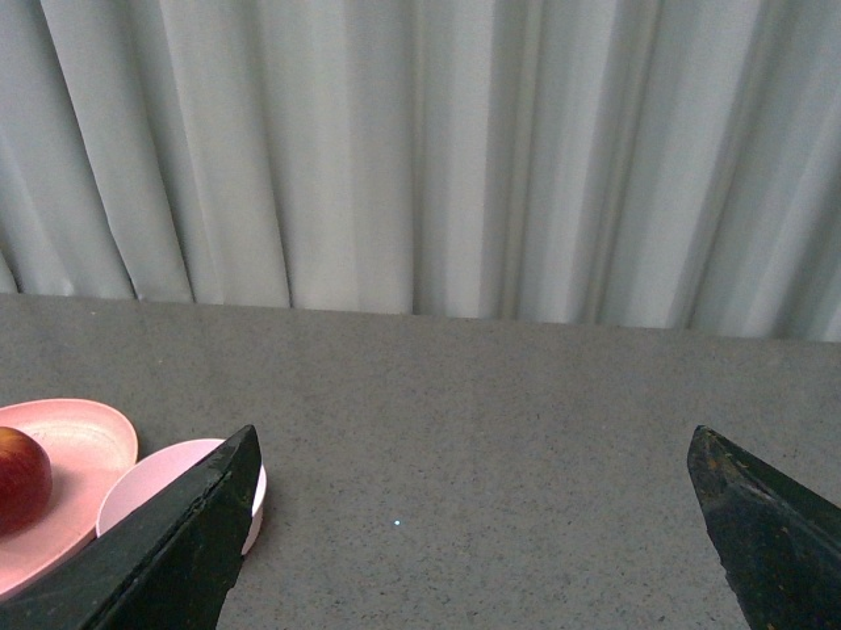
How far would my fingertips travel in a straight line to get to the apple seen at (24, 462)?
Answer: Estimated at 44.9 cm.
